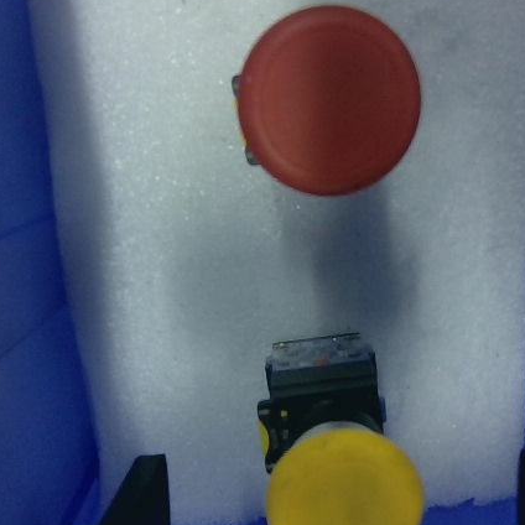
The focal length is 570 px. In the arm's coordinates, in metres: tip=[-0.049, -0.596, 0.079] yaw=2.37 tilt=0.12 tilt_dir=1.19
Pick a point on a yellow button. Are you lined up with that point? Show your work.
Yellow button: at (346, 495)
Spot straight below the gripper: (338, 467)
Error right in the image ≈ -0.001 m
Error up in the image ≈ 0.007 m (measured parallel to the ground, though from here the point appears below the landing spot)
Image right, in the arm's axes = (cos(yaw), sin(yaw)) = (cos(2.37), sin(2.37)) = (-0.717, 0.697)
Image up, in the arm's axes = (-sin(yaw), cos(yaw)) = (-0.697, -0.717)
Move = error right × image right + error up × image up = -0.001 × (-0.717, 0.697) + 0.007 × (-0.697, -0.717) = (-0.004, -0.006) m
Goal = tip + move = (-0.049, -0.596) + (-0.004, -0.006) = (-0.053, -0.602) m
Length of the move = √((-0.004)² + (-0.006)²) = 0.007 m
Lined up (within 0.02 m)? 0.007 < 0.02, so yes
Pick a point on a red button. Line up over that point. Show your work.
Red button: at (327, 99)
Spot straight below the gripper: (338, 467)
Error right in the image ≈ -0.006 m
Error up in the image ≈ 0.098 m
Image right, in the arm's axes = (cos(yaw), sin(yaw)) = (cos(2.37), sin(2.37)) = (-0.717, 0.697)
Image up, in the arm's axes = (-sin(yaw), cos(yaw)) = (-0.697, -0.717)
Move = error right × image right + error up × image up = -0.006 × (-0.717, 0.697) + 0.098 × (-0.697, -0.717) = (-0.064, -0.074) m
Goal = tip + move = (-0.049, -0.596) + (-0.064, -0.074) = (-0.113, -0.670) m
Length of the move = √((-0.064)² + (-0.074)²) = 0.098 m
Lined up before the move (within 0.02 m)? 0.098 ≥ 0.02, so no
